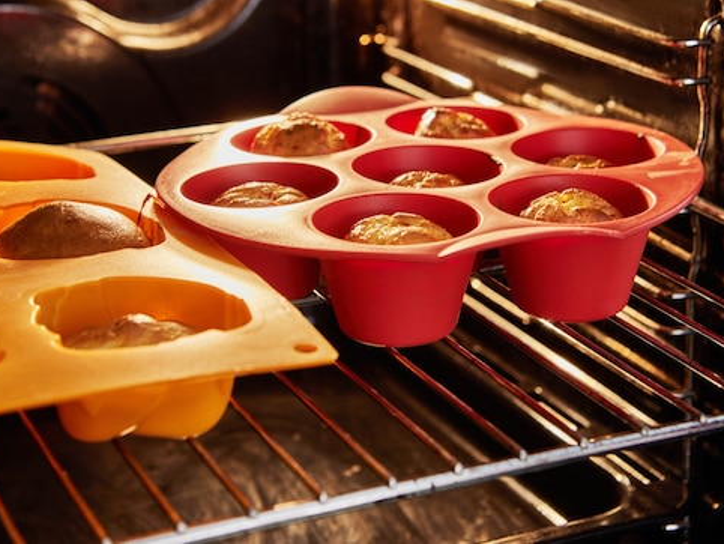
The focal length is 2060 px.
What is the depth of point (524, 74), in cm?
108.8
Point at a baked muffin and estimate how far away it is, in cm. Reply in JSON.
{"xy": [68, 232], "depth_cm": 85.3}
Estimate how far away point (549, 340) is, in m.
1.071
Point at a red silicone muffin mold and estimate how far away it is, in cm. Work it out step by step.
Location: (467, 209)
Edges: (161, 196), (679, 209)
Apparent size = √((679 − 161)² + (209 − 196)²) = 518 px
True size ≈ 22.0 cm
Depth = focal length × true size / apparent size = 2060 × 22.0 / 518 = 87.5 cm
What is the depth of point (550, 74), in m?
1.060
